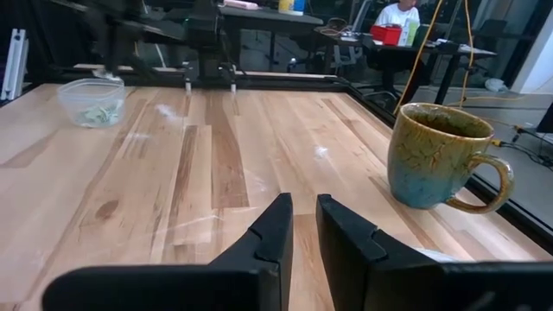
Is the spot at <368, 237> nearer the camera than the spot at <467, 60>, or is it the reverse?
a) the spot at <467, 60> b) the spot at <368, 237>
Answer:
b)
How far from the camera would you say the spot at <470, 56> is?
a) 2.539 m b) 3.872 m
Answer:
a)
Find the distance between the spot at <4, 135> and the camera.
a) 0.409 m b) 0.847 m
Answer:
a)
Where along the depth axis is the spot at <262, 76>, counting from the camera?
a) 0.160 m b) 0.073 m c) 0.775 m d) 0.353 m
Answer:
c)
Relative to the camera, is the spot at <140, 249> nearer than the spot at <503, 123>?
a) No b) Yes
Answer:
b)
Between the spot at <262, 76> and the spot at <4, 135>, how far is it?
a) 0.282 m b) 1.054 m c) 0.545 m
Answer:
c)
